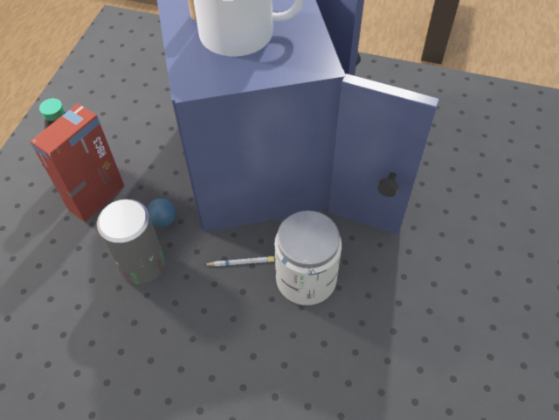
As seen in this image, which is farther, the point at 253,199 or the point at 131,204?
the point at 253,199

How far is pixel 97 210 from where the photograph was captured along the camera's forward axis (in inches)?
35.30

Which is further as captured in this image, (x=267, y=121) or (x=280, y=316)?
(x=280, y=316)

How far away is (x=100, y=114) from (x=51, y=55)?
1501 millimetres

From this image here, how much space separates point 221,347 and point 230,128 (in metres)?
0.29

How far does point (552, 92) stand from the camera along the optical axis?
102.7 centimetres

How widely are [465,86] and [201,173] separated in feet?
1.78

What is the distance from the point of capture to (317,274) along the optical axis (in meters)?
0.73

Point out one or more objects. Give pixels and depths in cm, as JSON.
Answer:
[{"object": "ball", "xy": [162, 213], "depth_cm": 84.9}, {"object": "box", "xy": [79, 161], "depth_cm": 80.6}]

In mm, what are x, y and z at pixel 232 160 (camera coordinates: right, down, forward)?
(-60, -63, 751)

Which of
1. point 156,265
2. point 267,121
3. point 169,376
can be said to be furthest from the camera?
point 156,265

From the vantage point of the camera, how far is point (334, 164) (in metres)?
0.79

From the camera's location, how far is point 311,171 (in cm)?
80.5

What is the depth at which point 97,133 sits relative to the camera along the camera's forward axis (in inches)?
31.84

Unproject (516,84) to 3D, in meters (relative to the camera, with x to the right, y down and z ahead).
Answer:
(0.422, -0.223, 1.039)

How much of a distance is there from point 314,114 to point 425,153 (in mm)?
313

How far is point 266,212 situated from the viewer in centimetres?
86.5

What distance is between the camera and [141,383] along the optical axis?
2.456 feet
